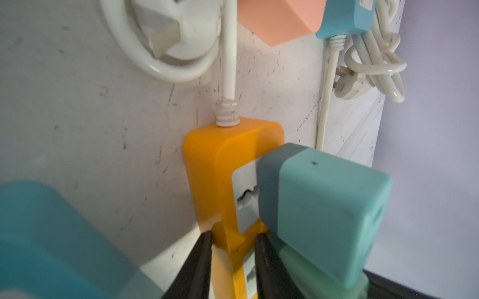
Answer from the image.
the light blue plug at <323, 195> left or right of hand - right
